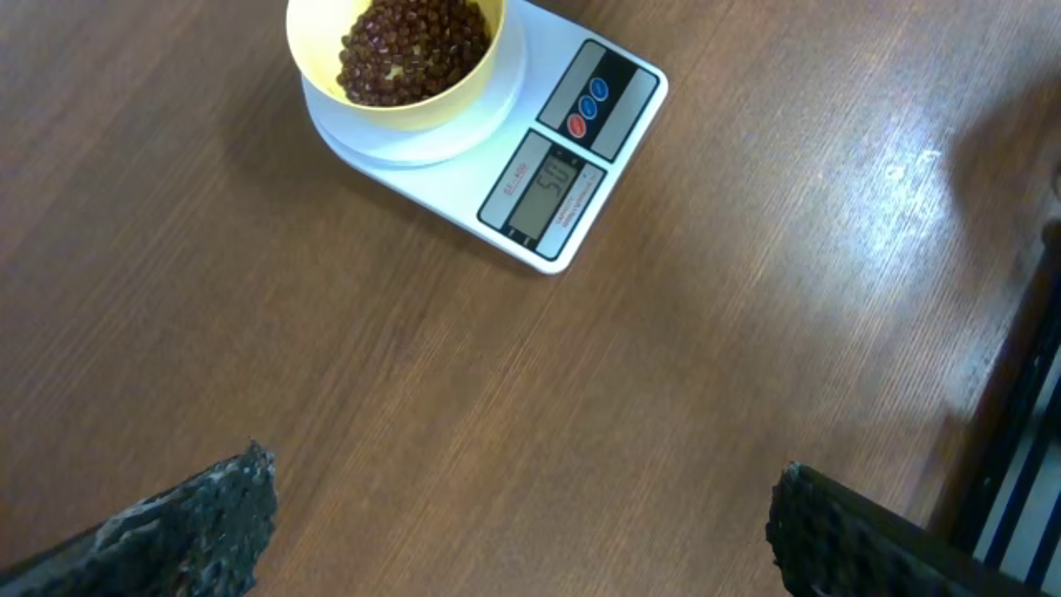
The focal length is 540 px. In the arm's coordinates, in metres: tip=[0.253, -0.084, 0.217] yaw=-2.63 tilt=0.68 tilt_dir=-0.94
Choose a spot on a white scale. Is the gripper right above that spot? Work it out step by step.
White scale: pixel (514, 171)
Going straight down, the gripper lands at: (564, 440)
Gap right in the image ≈ -0.030 m
Gap up in the image ≈ 0.161 m
Image right, in the arm's axes = (cos(yaw), sin(yaw)) = (cos(-2.63), sin(-2.63)) = (-0.872, -0.490)
Image up, in the arm's axes = (-sin(yaw), cos(yaw)) = (0.490, -0.872)
Move = gap right × image right + gap up × image up = -0.030 × (-0.872, -0.490) + 0.161 × (0.490, -0.872) = (0.105, -0.126) m
New position = tip + move = (0.253, -0.084) + (0.105, -0.126) = (0.358, -0.210) m
Distance to move = √(0.105² + (-0.126)²) = 0.164 m
Lined up (within 0.02 m)? 0.164 ≥ 0.02, so no
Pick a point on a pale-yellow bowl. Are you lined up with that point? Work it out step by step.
Pale-yellow bowl: pixel (315, 60)
Going straight down, the gripper lands at: (564, 440)
Gap right in the image ≈ -0.138 m
Gap up in the image ≈ 0.208 m
Image right, in the arm's axes = (cos(yaw), sin(yaw)) = (cos(-2.63), sin(-2.63)) = (-0.872, -0.490)
Image up, in the arm's axes = (-sin(yaw), cos(yaw)) = (0.490, -0.872)
Move = gap right × image right + gap up × image up = -0.138 × (-0.872, -0.490) + 0.208 × (0.490, -0.872) = (0.222, -0.114) m
New position = tip + move = (0.253, -0.084) + (0.222, -0.114) = (0.475, -0.198) m
Distance to move = √(0.222² + (-0.114)²) = 0.250 m
Lined up (within 0.02 m)? 0.250 ≥ 0.02, so no
